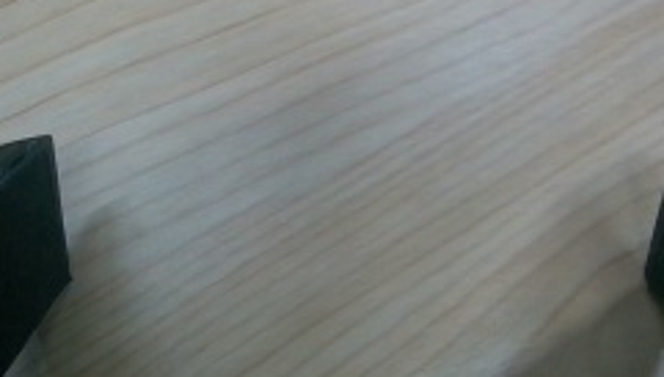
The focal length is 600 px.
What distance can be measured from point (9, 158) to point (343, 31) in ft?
0.215

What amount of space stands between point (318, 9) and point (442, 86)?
0.029 meters

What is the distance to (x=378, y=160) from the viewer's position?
106mm

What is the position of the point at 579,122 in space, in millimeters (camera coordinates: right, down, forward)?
(45, -12, 110)

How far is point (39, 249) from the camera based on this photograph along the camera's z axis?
7.6cm

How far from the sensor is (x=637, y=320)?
0.322 ft

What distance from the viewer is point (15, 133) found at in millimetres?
105

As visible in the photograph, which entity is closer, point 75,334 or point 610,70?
point 75,334

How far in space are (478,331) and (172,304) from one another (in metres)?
0.048

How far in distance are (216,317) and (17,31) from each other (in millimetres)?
69

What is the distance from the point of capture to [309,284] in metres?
0.098

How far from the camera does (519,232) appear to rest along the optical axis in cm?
10.2

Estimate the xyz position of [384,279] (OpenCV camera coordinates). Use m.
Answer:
(0.008, 0.014, 0.099)

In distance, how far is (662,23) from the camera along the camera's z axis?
0.118 meters

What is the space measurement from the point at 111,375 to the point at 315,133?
0.169ft

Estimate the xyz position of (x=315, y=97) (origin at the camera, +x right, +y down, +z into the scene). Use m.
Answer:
(-0.003, -0.017, 0.110)

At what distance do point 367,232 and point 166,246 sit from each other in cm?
3.3

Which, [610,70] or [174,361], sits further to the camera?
[610,70]

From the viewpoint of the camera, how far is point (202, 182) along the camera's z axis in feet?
0.338

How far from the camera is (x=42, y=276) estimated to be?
0.077 meters
